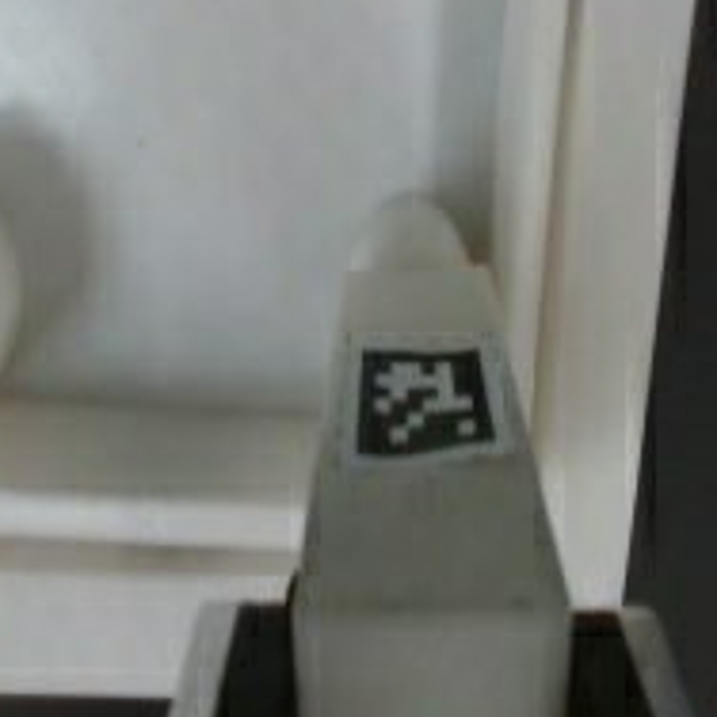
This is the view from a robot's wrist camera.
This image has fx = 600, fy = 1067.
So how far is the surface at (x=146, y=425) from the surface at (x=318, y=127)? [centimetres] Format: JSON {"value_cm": 6}
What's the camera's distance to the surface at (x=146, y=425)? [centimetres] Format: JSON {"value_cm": 16}
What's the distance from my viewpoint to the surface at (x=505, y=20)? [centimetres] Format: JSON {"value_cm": 14}
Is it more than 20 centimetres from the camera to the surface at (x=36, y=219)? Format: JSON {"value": false}
